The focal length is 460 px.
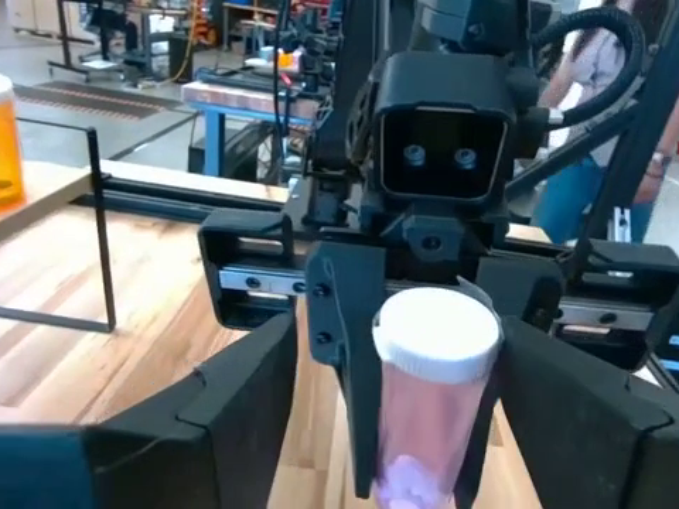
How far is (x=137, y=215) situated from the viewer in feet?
2.028

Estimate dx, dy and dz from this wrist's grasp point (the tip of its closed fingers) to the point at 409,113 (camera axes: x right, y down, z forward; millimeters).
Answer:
(11, -73, 62)

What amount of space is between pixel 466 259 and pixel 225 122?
1628 mm

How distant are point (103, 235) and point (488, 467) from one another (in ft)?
1.122

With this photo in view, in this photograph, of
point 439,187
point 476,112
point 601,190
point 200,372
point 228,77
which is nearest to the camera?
point 200,372

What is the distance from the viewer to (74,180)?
0.326 m

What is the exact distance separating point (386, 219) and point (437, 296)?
0.089 meters

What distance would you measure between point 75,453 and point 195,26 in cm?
565.8

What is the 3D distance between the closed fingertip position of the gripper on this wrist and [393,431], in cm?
2.6

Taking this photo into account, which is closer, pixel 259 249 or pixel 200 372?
pixel 200 372

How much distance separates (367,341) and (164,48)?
5.662m

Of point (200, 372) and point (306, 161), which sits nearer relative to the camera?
point (200, 372)

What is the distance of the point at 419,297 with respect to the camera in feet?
0.370

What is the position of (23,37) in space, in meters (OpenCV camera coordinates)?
(-3.283, -2.260, 4.896)

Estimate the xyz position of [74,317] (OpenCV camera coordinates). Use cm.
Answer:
(-23.7, 5.6, 41.8)

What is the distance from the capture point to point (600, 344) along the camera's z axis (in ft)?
0.601

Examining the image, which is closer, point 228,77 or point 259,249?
point 259,249

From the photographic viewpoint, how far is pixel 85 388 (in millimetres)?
349

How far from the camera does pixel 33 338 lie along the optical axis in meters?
0.388

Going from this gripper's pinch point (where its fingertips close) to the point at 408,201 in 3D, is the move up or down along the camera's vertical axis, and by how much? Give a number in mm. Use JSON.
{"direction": "up", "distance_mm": 43}

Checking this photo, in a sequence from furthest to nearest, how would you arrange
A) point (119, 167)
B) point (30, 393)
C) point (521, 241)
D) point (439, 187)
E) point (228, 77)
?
point (228, 77) → point (119, 167) → point (521, 241) → point (30, 393) → point (439, 187)

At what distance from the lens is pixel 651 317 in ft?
0.569

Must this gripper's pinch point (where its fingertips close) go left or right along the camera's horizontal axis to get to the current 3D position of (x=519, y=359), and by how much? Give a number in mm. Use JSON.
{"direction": "right", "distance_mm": 21}

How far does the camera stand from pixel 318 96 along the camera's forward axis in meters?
1.507

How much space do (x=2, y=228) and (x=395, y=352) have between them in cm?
26.3

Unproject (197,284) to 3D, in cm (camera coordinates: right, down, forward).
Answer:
(-14.9, 3.2, 48.9)

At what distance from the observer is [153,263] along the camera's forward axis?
0.515m
